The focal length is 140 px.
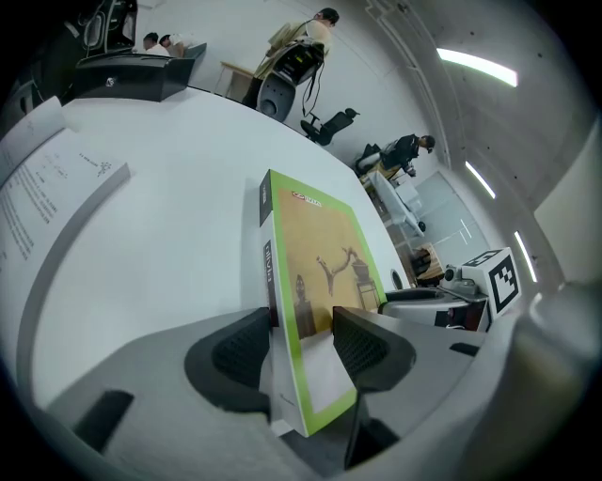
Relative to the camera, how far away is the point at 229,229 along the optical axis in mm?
127

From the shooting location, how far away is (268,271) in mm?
117

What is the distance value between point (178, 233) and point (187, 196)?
41 millimetres

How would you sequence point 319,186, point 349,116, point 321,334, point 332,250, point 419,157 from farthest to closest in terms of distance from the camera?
point 419,157 → point 349,116 → point 319,186 → point 332,250 → point 321,334

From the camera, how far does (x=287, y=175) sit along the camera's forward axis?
0.236 m

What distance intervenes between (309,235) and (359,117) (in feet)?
12.373

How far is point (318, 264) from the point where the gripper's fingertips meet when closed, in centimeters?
3.4

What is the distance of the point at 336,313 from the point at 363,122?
3.893 meters

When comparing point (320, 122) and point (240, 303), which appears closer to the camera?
point (240, 303)

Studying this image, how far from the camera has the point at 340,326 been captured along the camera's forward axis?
0.289 feet

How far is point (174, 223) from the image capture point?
98 mm

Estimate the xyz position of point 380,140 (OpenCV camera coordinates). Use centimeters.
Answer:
(199.6, -248.9, 288.9)

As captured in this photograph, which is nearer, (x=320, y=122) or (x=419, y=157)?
(x=320, y=122)

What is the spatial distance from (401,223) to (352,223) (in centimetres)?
160.8

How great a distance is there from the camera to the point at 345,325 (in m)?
0.082

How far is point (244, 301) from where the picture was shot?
0.106 meters

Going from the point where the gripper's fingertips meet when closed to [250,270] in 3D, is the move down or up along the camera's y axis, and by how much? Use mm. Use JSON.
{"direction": "up", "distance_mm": 26}

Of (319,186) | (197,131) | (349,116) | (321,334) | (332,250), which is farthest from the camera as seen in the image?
(349,116)

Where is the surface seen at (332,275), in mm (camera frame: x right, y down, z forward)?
(27, 32, 120)

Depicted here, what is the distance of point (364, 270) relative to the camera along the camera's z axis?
0.143 metres

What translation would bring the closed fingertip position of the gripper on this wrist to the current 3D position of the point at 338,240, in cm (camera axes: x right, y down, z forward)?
(2.9, -5.2, 2.9)

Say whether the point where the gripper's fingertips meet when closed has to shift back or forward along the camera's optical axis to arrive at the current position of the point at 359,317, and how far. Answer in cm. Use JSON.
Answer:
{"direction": "back", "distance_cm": 3.4}

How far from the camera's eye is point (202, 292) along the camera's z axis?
0.090m

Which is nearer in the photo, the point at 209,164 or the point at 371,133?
the point at 209,164

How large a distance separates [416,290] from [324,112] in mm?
3493

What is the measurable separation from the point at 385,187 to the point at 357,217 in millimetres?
1683

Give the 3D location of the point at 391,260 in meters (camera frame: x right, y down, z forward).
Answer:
(0.243, 0.058, 0.343)
